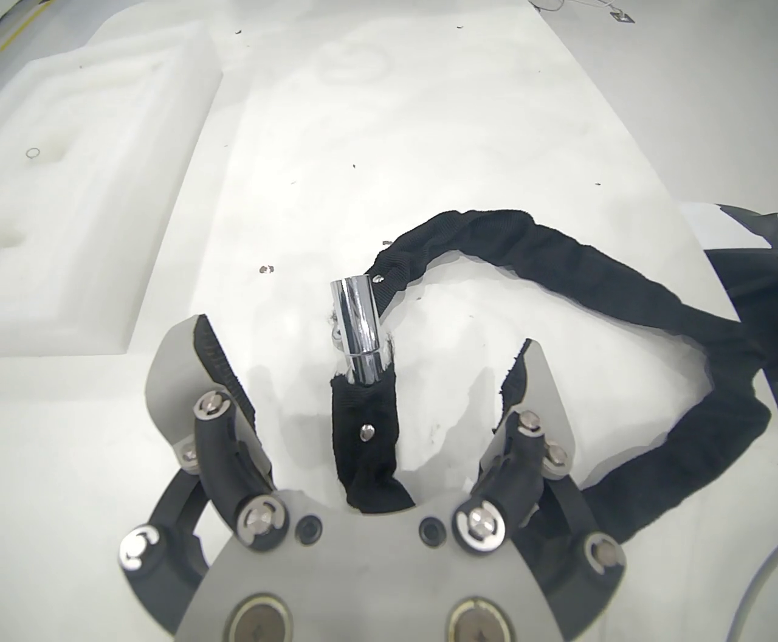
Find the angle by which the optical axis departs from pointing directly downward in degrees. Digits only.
24
